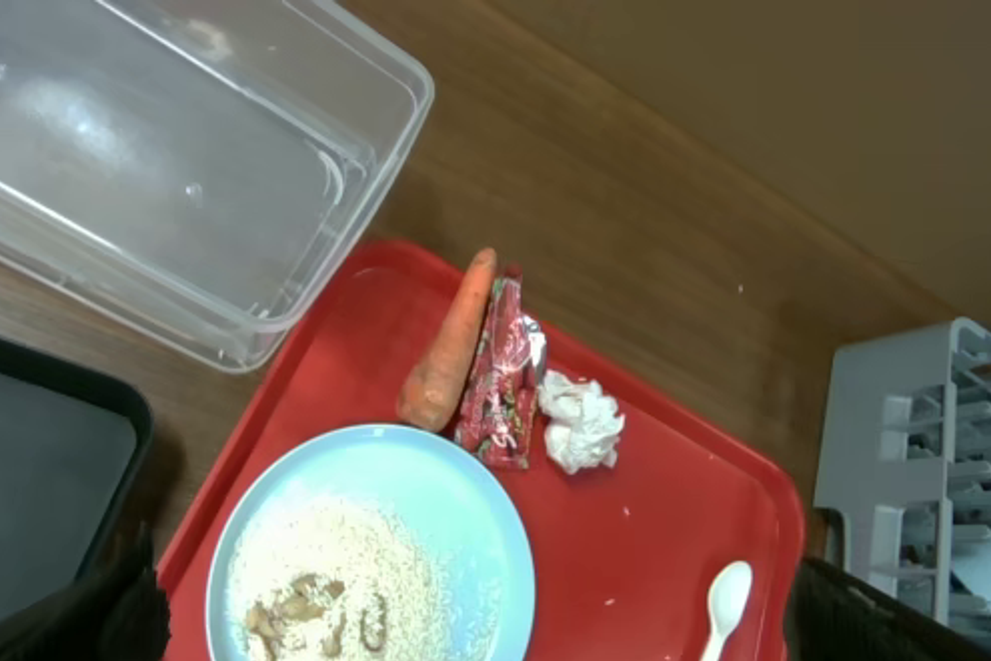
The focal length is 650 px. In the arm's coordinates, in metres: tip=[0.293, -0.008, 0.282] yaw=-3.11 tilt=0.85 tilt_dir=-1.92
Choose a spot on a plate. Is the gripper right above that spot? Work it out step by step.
Plate: pixel (391, 467)
Where the gripper would land: (264, 579)
Gap right in the image ≈ 0.066 m
Gap up in the image ≈ 0.064 m
Image right, in the arm's axes = (cos(yaw), sin(yaw)) = (cos(-3.11), sin(-3.11)) = (-1.000, -0.032)
Image up, in the arm's axes = (-sin(yaw), cos(yaw)) = (0.032, -1.000)
Move = gap right × image right + gap up × image up = 0.066 × (-1.000, -0.032) + 0.064 × (0.032, -1.000) = (-0.064, -0.066) m
New position = tip + move = (0.293, -0.008) + (-0.064, -0.066) = (0.229, -0.074) m
Length of the move = √((-0.064)² + (-0.066)²) = 0.092 m
Lined up (within 0.02 m)? 0.092 ≥ 0.02, so no
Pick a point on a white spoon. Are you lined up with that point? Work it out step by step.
White spoon: pixel (729, 587)
Where the gripper would land: (264, 579)
Gap right in the image ≈ 0.318 m
Gap up in the image ≈ -0.005 m
Image right, in the arm's axes = (cos(yaw), sin(yaw)) = (cos(-3.11), sin(-3.11)) = (-1.000, -0.032)
Image up, in the arm's axes = (-sin(yaw), cos(yaw)) = (0.032, -1.000)
Move = gap right × image right + gap up × image up = 0.318 × (-1.000, -0.032) + (-0.005) × (0.032, -1.000) = (-0.318, -0.005) m
New position = tip + move = (0.293, -0.008) + (-0.318, -0.005) = (-0.025, -0.013) m
Length of the move = √((-0.318)² + (-0.005)²) = 0.318 m
Lined up (within 0.02 m)? 0.318 ≥ 0.02, so no
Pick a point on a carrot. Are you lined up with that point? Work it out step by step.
Carrot: pixel (437, 379)
Where the gripper would land: (264, 579)
Gap right in the image ≈ 0.085 m
Gap up in the image ≈ 0.114 m
Image right, in the arm's axes = (cos(yaw), sin(yaw)) = (cos(-3.11), sin(-3.11)) = (-1.000, -0.032)
Image up, in the arm's axes = (-sin(yaw), cos(yaw)) = (0.032, -1.000)
Move = gap right × image right + gap up × image up = 0.085 × (-1.000, -0.032) + 0.114 × (0.032, -1.000) = (-0.081, -0.117) m
New position = tip + move = (0.293, -0.008) + (-0.081, -0.117) = (0.212, -0.125) m
Length of the move = √((-0.081)² + (-0.117)²) = 0.142 m
Lined up (within 0.02 m)? 0.142 ≥ 0.02, so no
